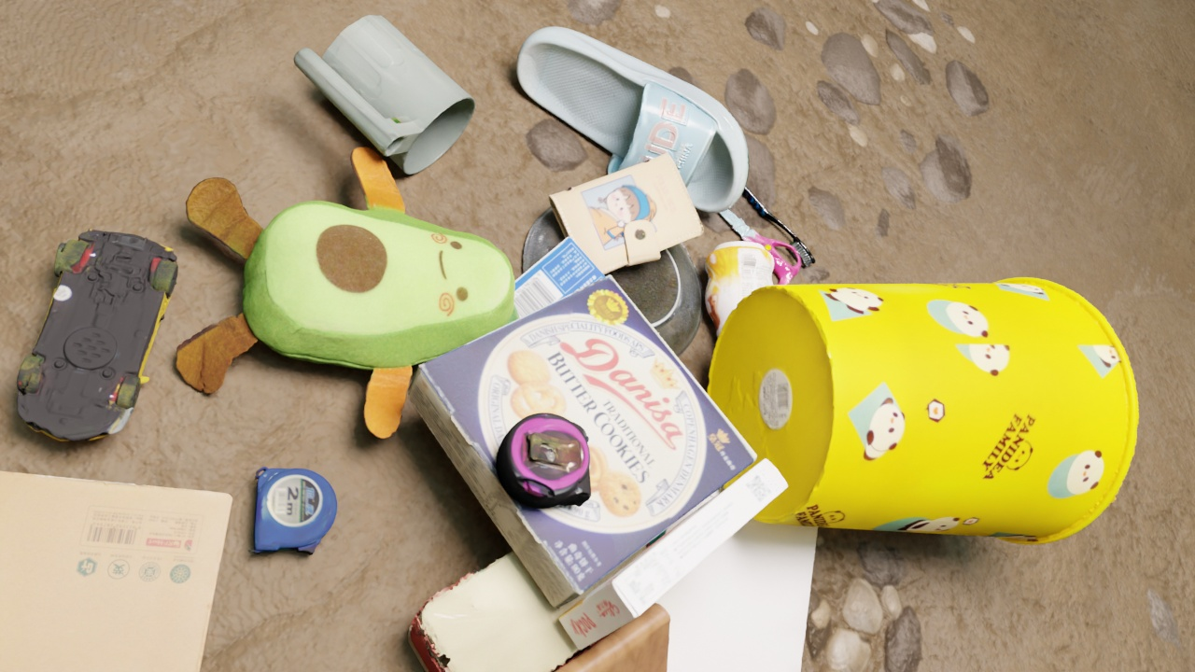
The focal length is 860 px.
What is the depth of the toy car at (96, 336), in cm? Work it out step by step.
Edge pixels: (129, 233), (61, 441)
Physical size ≈ 14.4 cm
Size in the image = √((129 - 61)² + (441 - 233)²) = 219 px
Depth = focal length × physical size / size in the image = 860 × 14.4 / 219 = 56.5 cm
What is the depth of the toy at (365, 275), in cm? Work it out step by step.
Edge pixels: (211, 325), (503, 325)
Physical size ≈ 21.3 cm
Size in the image = 503 - 211 = 292 px
Depth = focal length × physical size / size in the image = 860 × 21.3 / 292 = 62.7 cm
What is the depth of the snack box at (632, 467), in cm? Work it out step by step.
Edge pixels: (498, 328), (657, 539)
Physical size ≈ 18.6 cm
Size in the image = √((657 - 498)² + (539 - 328)²) = 264 px
Depth = focal length × physical size / size in the image = 860 × 18.6 / 264 = 60.6 cm
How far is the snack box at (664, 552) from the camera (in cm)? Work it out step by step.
Edge pixels: (569, 637), (780, 472)
Physical size ≈ 17.5 cm
Size in the image = √((780 - 569)² + (637 - 472)²) = 268 px
Depth = focal length × physical size / size in the image = 860 × 17.5 / 268 = 56.2 cm
